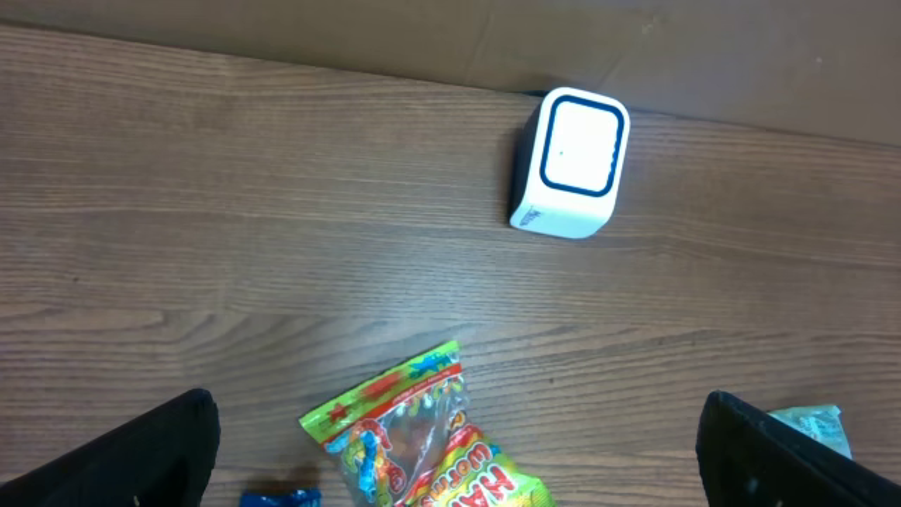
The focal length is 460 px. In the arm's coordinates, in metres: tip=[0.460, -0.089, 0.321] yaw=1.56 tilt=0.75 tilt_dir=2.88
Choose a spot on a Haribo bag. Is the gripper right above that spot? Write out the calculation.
Haribo bag: pixel (417, 458)
Going straight down, the gripper lands at: (363, 388)
Error right in the picture ~ 0.043 m
Error up in the picture ~ -0.052 m
Picture right, in the arm's axes = (cos(yaw), sin(yaw)) = (cos(1.56), sin(1.56)) = (0.011, 1.000)
Picture up, in the arm's axes = (-sin(yaw), cos(yaw)) = (-1.000, 0.011)
Move = error right * picture right + error up * picture up = 0.043 * (0.011, 1.000) + (-0.052) * (-1.000, 0.011) = (0.052, 0.042) m
Goal = tip + move = (0.460, -0.089) + (0.052, 0.042) = (0.512, -0.047) m
Length of the move = sqrt(0.052**2 + 0.042**2) = 0.067 m
Lined up (within 0.02 m)? 0.067 >= 0.02, so no
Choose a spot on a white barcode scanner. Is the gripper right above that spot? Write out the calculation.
White barcode scanner: pixel (570, 152)
Going straight down, the gripper lands at: (363, 388)
Error right in the picture ~ 0.168 m
Error up in the picture ~ 0.209 m
Picture right, in the arm's axes = (cos(yaw), sin(yaw)) = (cos(1.56), sin(1.56)) = (0.011, 1.000)
Picture up, in the arm's axes = (-sin(yaw), cos(yaw)) = (-1.000, 0.011)
Move = error right * picture right + error up * picture up = 0.168 * (0.011, 1.000) + 0.209 * (-1.000, 0.011) = (-0.207, 0.170) m
Goal = tip + move = (0.460, -0.089) + (-0.207, 0.170) = (0.253, 0.081) m
Length of the move = sqrt((-0.207)**2 + 0.170**2) = 0.268 m
Lined up (within 0.02 m)? 0.268 >= 0.02, so no
